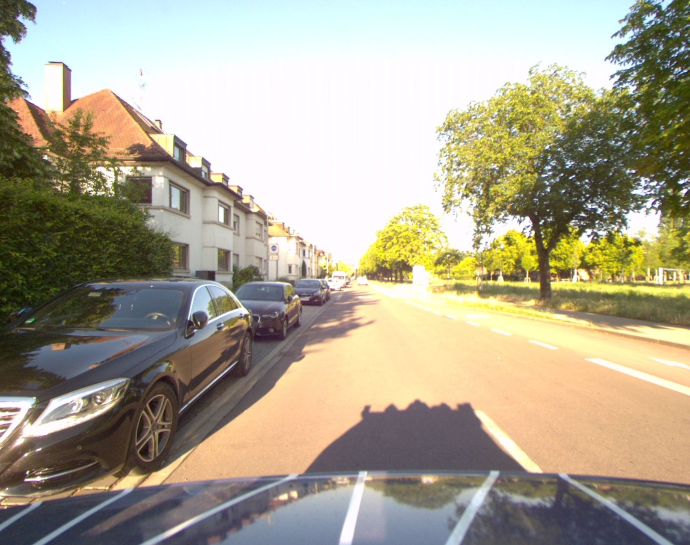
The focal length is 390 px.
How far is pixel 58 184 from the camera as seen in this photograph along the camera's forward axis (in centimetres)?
1265

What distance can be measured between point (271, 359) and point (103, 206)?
7.40m

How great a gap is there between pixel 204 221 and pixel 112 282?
49.0 ft

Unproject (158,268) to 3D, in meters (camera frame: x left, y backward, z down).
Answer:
(5.39, -11.65, -0.12)

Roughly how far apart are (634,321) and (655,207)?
4023mm

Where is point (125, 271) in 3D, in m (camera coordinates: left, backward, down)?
(5.49, -10.13, -0.01)

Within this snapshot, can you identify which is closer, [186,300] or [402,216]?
[186,300]

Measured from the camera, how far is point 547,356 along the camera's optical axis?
749cm

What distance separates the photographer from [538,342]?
29.4 feet

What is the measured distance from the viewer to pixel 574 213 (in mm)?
15332

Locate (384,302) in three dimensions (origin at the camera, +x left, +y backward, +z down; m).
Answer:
(-2.58, -24.63, 1.90)

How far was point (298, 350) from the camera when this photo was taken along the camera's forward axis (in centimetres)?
916

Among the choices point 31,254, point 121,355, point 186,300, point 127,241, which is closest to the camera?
point 121,355

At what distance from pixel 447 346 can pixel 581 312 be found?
8.23m

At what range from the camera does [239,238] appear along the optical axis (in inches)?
1222

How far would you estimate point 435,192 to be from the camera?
63.7ft

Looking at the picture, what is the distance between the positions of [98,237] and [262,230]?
2696 cm

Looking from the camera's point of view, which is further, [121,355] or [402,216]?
[402,216]

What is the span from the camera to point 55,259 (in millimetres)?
7859

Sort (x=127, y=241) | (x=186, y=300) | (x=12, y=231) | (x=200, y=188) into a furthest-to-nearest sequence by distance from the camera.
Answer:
(x=200, y=188) > (x=127, y=241) > (x=12, y=231) > (x=186, y=300)

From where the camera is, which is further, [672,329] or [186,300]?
[672,329]

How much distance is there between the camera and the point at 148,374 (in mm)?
3214

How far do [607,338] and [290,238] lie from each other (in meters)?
46.4
